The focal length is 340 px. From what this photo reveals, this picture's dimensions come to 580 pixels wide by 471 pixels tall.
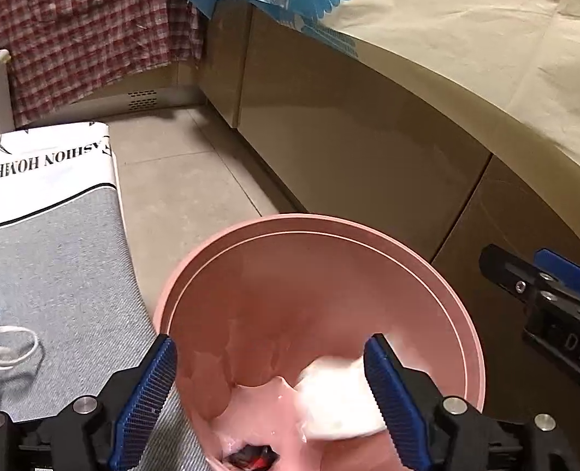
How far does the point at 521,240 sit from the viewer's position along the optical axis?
27.1 centimetres

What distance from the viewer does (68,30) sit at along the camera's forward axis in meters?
0.676

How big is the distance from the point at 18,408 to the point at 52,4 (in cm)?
103.2

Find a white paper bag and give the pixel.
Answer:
[335, 402]

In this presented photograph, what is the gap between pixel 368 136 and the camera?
1.418ft

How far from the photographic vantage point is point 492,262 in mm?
142

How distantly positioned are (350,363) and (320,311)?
7.7 centimetres

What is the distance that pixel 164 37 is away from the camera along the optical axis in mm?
816

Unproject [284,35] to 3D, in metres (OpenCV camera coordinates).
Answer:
(-0.005, -0.364, 0.536)

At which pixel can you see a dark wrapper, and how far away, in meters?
(253, 458), 0.345 meters

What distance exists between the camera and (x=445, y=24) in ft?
0.750

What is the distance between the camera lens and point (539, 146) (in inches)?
7.29

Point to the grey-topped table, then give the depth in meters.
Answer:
(53, 246), 0.175 meters

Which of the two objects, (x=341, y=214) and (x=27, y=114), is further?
(x=27, y=114)

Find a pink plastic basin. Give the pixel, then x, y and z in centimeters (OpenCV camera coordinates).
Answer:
(326, 246), at (3.6, 1.1, 32.5)

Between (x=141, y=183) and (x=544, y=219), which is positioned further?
(x=141, y=183)

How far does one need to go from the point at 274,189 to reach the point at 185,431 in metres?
0.733

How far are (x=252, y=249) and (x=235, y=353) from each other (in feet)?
0.493

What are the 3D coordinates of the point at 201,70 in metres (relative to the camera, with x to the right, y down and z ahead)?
(-0.272, -0.530, 0.953)

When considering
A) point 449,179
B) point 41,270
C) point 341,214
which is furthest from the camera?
point 341,214

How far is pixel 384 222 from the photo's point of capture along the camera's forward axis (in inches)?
17.63
